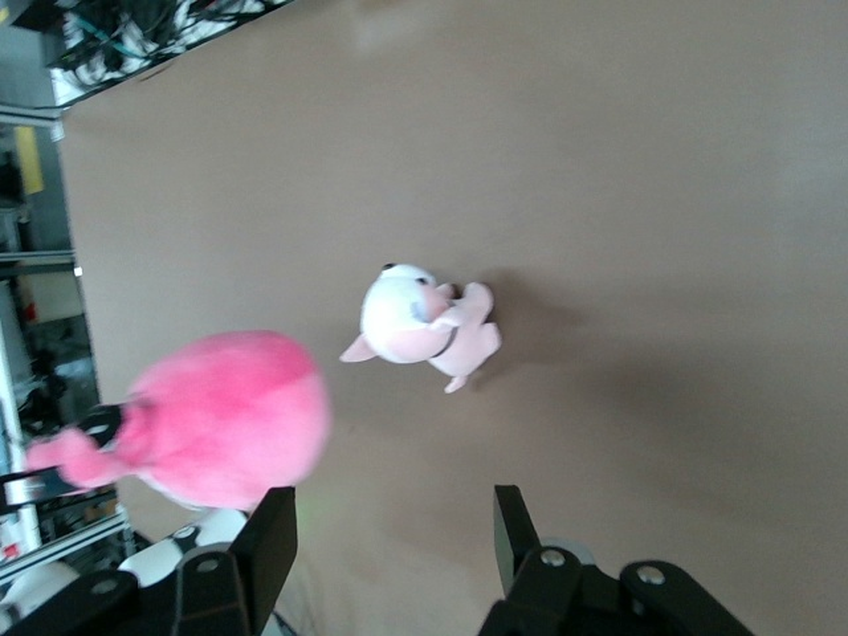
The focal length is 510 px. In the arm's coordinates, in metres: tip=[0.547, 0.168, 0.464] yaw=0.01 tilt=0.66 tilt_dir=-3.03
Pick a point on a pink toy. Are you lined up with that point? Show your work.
Pink toy: at (224, 416)
Spot straight below the gripper: (689, 310)
Error right in the picture ≈ -0.287 m
Error up in the picture ≈ -0.067 m
Picture right, in the arm's axes = (cos(yaw), sin(yaw)) = (cos(0.01), sin(0.01)) = (1.000, 0.010)
Picture up, in the arm's axes = (-sin(yaw), cos(yaw)) = (-0.010, 1.000)
Move = error right * picture right + error up * picture up = -0.287 * (1.000, 0.010) + (-0.067) * (-0.010, 1.000) = (-0.286, -0.070) m
Goal = tip + move = (0.547, 0.168) + (-0.286, -0.070) = (0.261, 0.098) m
Length of the move = sqrt((-0.286)^2 + (-0.070)^2) = 0.294 m
Lined up (within 0.02 m)? 0.294 >= 0.02, so no
